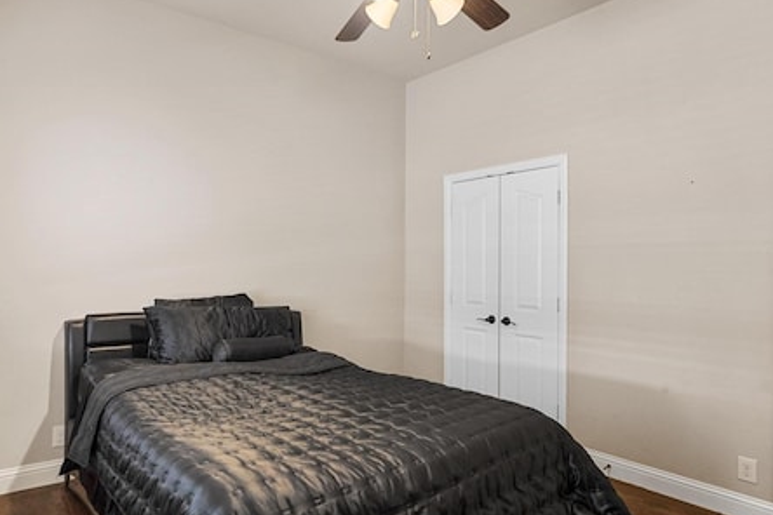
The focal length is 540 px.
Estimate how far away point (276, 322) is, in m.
3.465
